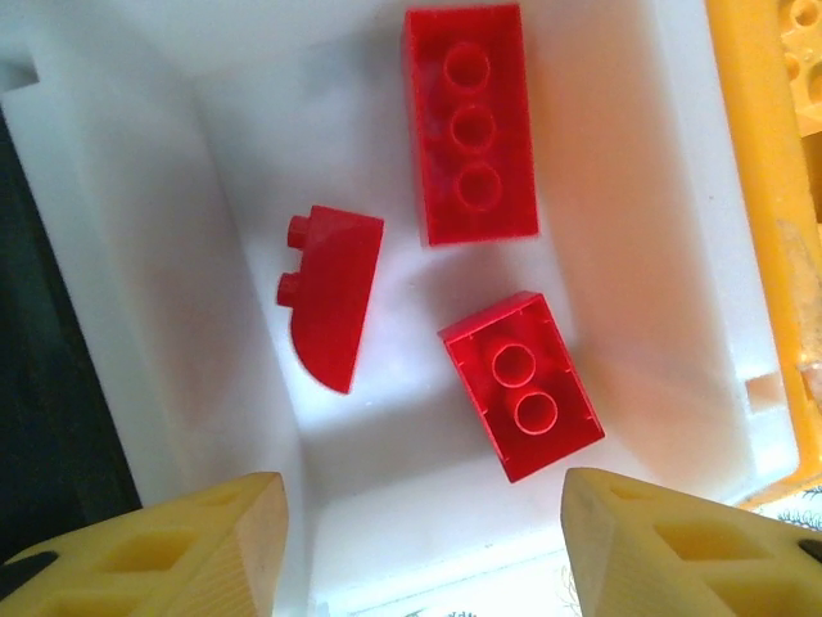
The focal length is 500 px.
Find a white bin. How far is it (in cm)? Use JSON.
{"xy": [177, 125], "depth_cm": 12.9}
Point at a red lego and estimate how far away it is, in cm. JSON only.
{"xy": [506, 350], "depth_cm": 14.5}
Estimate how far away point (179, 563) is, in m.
0.06
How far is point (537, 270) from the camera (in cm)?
16.5
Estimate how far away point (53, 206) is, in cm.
8.3
